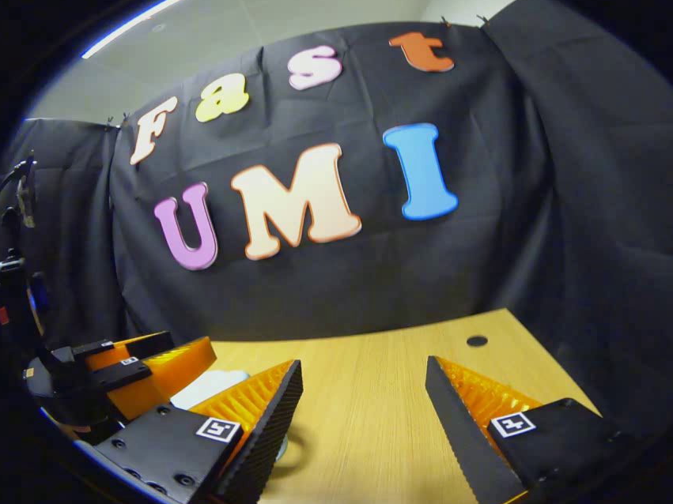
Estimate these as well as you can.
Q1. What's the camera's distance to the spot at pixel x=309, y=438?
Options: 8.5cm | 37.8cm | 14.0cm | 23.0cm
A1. 37.8cm

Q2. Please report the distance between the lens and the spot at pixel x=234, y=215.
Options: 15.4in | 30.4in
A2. 30.4in

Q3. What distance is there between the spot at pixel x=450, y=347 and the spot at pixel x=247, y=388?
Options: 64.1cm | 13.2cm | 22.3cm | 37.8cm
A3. 64.1cm

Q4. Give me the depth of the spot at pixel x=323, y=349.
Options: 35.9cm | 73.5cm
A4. 73.5cm

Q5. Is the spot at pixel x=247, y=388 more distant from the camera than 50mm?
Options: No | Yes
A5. Yes

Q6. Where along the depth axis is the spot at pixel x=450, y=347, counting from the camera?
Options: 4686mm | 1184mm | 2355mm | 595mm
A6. 595mm

